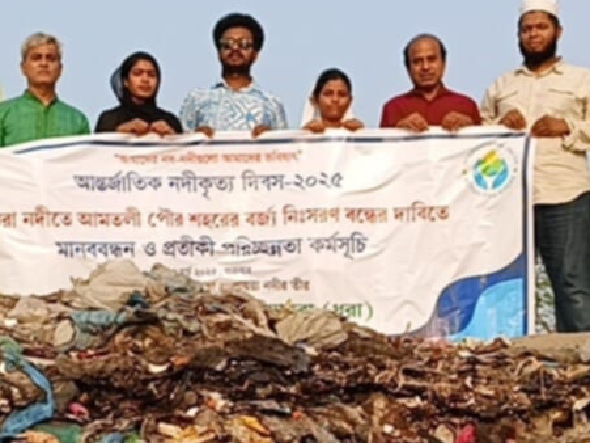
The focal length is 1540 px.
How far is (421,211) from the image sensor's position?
8402mm

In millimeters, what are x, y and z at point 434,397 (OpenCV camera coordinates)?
(571, 721, 6347)

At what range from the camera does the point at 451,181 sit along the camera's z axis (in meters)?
8.41

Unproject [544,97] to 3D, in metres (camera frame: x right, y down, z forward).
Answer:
(1.33, -0.66, 8.41)

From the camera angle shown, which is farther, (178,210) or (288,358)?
(178,210)

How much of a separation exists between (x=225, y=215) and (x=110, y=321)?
5.86ft

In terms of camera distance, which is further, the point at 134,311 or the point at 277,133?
the point at 277,133

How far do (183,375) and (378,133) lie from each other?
2619 millimetres

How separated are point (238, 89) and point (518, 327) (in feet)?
6.56

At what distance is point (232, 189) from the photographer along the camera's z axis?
8342 millimetres

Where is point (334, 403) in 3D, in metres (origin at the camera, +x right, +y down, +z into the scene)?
(0.16, 0.73, 6.24)

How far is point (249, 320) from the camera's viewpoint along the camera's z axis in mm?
6959

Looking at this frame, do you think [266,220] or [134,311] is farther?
[266,220]

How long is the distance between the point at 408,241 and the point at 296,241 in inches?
23.9

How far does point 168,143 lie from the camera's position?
8.34 meters

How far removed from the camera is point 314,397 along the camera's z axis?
625 centimetres

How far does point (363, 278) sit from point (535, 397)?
80.2 inches

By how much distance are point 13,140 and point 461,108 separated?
2.46 metres

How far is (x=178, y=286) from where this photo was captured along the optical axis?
7219 mm

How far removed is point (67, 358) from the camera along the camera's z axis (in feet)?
20.6

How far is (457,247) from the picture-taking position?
27.5 feet
